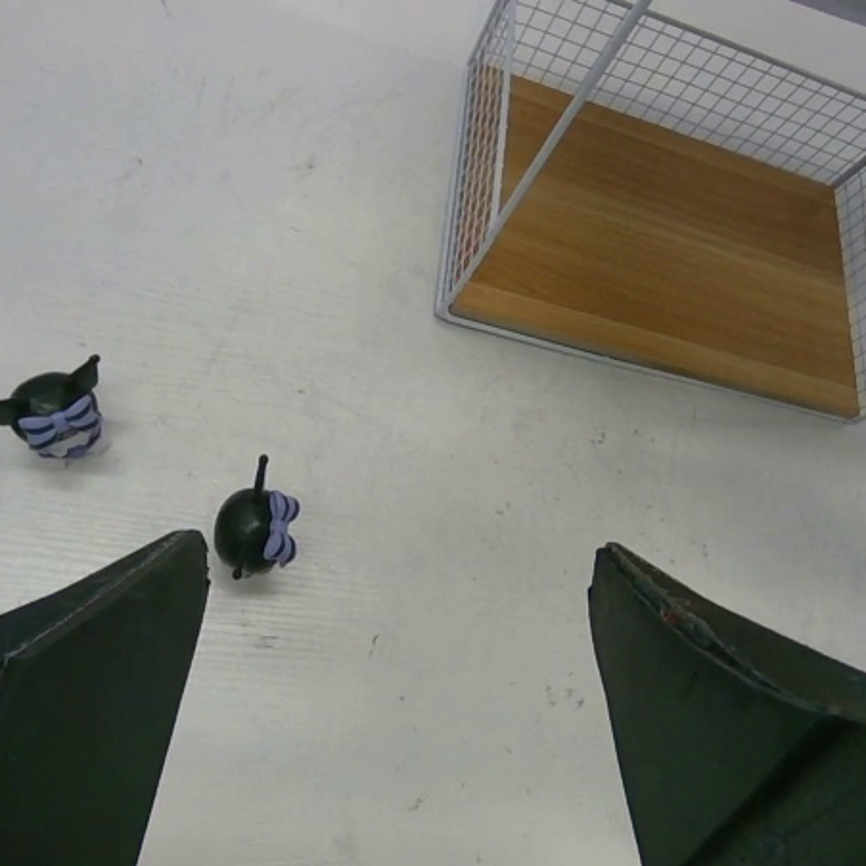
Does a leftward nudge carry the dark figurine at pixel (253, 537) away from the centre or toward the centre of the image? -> Away from the centre.
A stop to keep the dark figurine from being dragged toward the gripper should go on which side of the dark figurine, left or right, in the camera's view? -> Right.
